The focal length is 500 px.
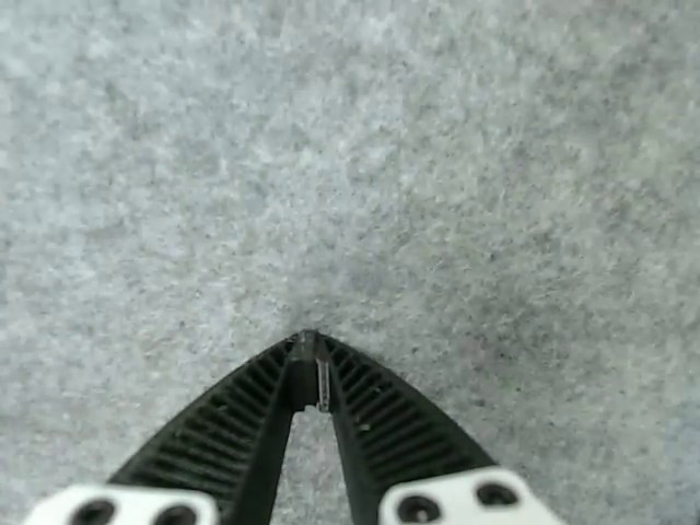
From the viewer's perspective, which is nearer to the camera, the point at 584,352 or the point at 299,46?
the point at 299,46

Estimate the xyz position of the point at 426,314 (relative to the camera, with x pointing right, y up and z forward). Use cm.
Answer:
(2.1, -1.3, 11.6)

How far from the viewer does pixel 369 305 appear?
0.116m

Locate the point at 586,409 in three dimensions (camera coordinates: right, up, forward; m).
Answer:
(0.062, -0.038, 0.124)

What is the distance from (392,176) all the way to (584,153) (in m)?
0.041

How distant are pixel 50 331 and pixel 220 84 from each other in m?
0.070

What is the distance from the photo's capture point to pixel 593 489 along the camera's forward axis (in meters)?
0.132

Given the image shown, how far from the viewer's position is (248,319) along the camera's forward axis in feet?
0.383

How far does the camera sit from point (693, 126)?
10.5cm

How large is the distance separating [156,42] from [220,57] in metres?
0.013

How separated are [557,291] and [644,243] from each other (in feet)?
0.071

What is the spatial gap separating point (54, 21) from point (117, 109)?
0.020 meters

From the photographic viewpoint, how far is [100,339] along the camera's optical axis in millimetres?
118

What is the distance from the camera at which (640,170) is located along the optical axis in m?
0.107

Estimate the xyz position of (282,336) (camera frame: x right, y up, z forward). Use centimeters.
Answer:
(-1.3, -1.9, 11.8)

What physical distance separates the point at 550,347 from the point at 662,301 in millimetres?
27

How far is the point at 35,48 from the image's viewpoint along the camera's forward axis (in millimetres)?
99

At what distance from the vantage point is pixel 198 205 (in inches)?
4.28

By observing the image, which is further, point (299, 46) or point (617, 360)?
point (617, 360)

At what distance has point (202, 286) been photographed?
0.114 m
